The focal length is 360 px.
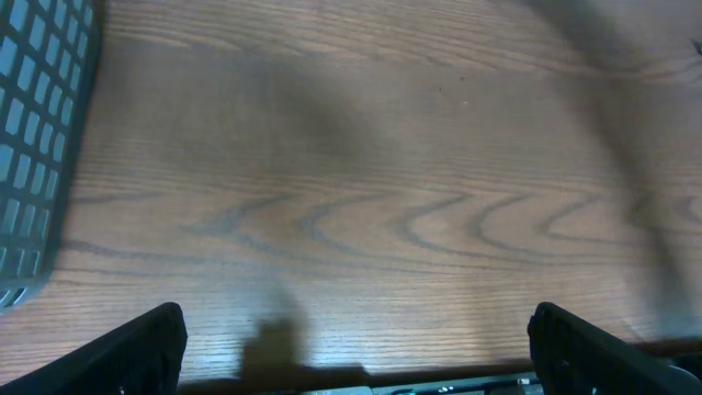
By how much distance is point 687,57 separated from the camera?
0.575 metres

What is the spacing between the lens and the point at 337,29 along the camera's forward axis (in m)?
0.462

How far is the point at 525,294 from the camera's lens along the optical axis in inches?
17.28

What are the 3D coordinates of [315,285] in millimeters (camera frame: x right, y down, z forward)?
(-42, 97, 393)

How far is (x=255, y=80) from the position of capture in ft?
1.397

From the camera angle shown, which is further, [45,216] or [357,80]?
[357,80]

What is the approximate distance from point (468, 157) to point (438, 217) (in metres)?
0.093

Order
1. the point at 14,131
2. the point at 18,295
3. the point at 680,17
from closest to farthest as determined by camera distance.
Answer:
the point at 14,131, the point at 18,295, the point at 680,17

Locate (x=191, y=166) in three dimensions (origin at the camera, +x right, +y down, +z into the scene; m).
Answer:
(-0.178, -0.034, 0.392)

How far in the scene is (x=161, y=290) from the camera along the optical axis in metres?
0.362

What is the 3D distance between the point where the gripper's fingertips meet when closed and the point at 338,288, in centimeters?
31.0

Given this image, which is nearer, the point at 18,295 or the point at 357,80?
the point at 18,295

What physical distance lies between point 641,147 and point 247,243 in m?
0.570

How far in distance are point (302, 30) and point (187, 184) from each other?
0.239 metres

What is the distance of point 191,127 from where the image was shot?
400 mm

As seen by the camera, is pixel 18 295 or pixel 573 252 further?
pixel 573 252

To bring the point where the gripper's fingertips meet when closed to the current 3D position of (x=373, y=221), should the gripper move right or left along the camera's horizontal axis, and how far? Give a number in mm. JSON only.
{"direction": "right", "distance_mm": 25}

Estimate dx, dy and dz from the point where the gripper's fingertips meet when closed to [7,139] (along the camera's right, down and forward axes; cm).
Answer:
(-25.5, -7.6, 16.6)

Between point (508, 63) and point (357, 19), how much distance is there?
0.732ft

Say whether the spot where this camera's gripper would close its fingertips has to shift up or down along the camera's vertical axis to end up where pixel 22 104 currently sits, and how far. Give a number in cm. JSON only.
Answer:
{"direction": "up", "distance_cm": 10.6}

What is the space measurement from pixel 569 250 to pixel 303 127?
1.238 feet

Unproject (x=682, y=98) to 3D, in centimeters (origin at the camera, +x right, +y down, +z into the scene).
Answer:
(51.9, -15.6, 55.6)

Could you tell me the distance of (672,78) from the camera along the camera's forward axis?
561 millimetres

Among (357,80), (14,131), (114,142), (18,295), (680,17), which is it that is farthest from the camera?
(680,17)

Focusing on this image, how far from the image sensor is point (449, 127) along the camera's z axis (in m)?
0.465

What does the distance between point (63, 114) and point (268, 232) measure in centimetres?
22.4

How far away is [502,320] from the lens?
1.399 feet
